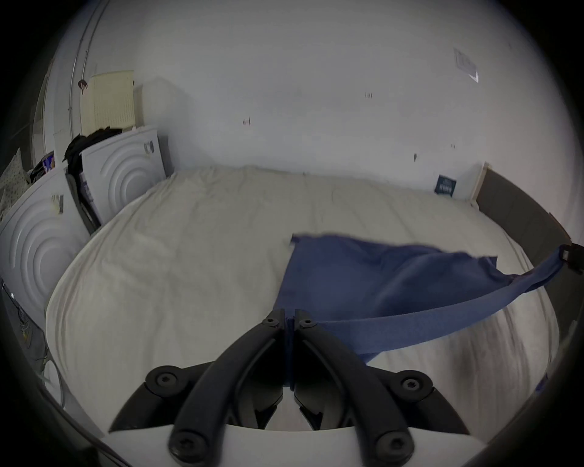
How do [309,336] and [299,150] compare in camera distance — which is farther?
[299,150]

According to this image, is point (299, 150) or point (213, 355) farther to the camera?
point (299, 150)

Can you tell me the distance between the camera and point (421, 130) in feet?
2.240

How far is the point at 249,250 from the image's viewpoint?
369 millimetres

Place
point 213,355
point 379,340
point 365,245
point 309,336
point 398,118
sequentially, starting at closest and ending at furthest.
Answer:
1. point 309,336
2. point 379,340
3. point 213,355
4. point 365,245
5. point 398,118

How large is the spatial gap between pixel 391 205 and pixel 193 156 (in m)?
1.194

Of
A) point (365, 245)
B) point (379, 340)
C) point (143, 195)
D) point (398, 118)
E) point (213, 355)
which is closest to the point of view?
point (379, 340)

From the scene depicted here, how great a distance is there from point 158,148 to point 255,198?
892 mm

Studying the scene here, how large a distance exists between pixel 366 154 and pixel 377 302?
847 mm

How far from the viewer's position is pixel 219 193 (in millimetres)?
598

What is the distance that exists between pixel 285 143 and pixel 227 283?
835 millimetres

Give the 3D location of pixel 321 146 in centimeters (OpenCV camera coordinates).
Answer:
(15.8, -48.0, 86.3)

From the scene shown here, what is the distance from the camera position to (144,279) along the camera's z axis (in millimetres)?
275

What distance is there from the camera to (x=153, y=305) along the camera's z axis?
23.6 centimetres

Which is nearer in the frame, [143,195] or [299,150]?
[143,195]

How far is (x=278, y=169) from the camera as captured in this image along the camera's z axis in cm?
97.5

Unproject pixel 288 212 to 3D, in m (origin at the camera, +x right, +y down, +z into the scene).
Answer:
(-0.011, -0.063, 0.503)

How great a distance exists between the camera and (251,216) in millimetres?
480

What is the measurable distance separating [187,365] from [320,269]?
0.930 ft

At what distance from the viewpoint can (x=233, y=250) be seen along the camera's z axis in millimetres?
368

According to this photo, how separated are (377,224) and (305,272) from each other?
0.295 m

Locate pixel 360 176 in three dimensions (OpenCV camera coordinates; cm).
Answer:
(39.9, -33.9, 92.6)

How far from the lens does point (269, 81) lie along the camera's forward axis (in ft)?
2.209
